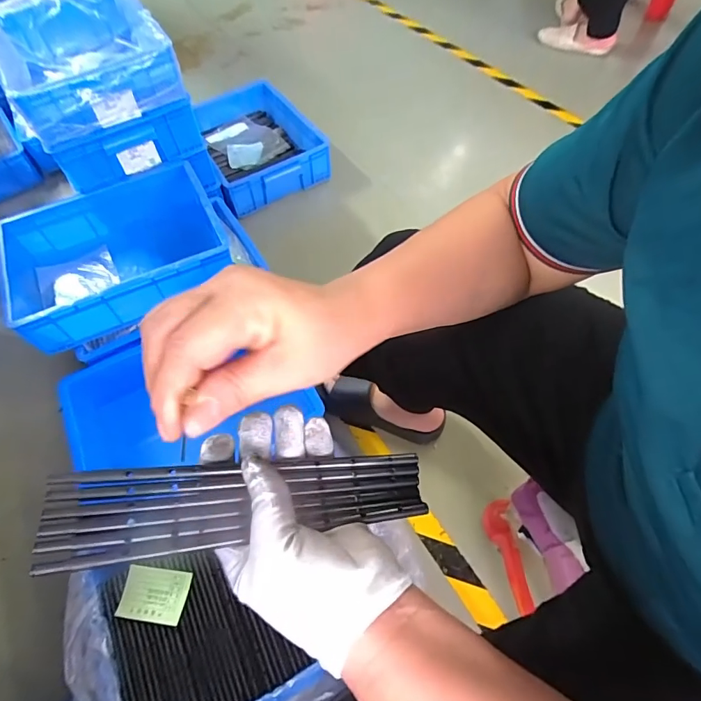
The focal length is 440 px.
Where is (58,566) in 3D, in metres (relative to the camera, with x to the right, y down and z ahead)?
(-0.149, 0.110, 0.220)

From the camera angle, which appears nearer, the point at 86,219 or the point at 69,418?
the point at 69,418

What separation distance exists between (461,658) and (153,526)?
17.5cm

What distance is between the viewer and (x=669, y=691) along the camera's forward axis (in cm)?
29.5

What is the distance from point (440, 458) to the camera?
794mm

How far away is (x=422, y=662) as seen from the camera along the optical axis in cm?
21.2

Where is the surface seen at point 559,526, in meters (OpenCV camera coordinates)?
(0.233, 0.198, 0.499)

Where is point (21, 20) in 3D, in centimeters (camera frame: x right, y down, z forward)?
(-74.4, -74.5, 98.6)

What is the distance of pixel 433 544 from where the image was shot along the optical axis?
720mm

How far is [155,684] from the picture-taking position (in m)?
0.543

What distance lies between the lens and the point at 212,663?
55.6 cm

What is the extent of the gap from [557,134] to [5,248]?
197.9 centimetres

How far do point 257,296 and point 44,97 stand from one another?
0.890 metres

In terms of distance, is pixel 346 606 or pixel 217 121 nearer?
pixel 346 606

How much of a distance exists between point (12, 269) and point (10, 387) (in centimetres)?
25.1

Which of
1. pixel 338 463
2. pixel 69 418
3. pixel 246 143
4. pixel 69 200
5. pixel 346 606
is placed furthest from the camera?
pixel 246 143

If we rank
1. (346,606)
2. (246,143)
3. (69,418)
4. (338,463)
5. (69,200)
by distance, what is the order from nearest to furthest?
(346,606)
(338,463)
(69,418)
(69,200)
(246,143)

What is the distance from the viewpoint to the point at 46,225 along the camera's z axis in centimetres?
93.0

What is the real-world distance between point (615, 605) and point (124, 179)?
3.544 ft

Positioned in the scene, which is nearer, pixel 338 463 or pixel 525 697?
pixel 525 697

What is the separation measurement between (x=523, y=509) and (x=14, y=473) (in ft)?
3.149

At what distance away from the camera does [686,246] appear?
8.52 inches

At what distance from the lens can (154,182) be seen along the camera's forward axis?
0.969m
